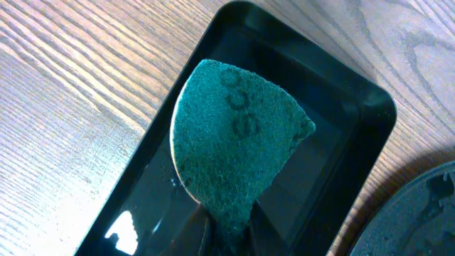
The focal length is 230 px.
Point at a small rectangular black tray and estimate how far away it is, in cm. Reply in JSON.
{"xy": [249, 40], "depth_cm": 22.8}
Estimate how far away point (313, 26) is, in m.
0.242
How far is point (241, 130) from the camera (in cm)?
8.4
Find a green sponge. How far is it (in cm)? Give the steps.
Pixel: (240, 124)
Edge pixels: (188, 192), (267, 81)
Size in the image = √((267 - 188)² + (192 - 81)²) = 136 px
Physical size ≈ 5.2 cm
Distance from the camera = focal length × physical size / size in the image = 230 × 5.2 / 136 = 8.8 cm
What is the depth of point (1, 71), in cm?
20.4
